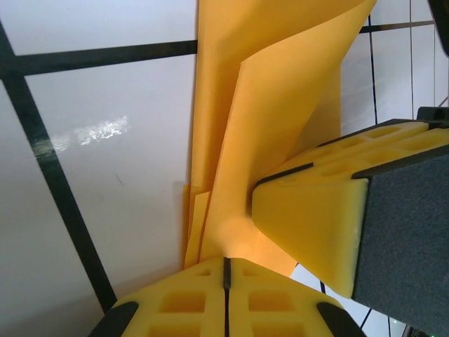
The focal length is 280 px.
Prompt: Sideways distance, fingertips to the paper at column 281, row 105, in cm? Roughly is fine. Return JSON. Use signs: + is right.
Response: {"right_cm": 2}

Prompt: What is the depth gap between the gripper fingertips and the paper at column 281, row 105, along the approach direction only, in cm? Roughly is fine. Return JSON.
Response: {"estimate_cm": 3}

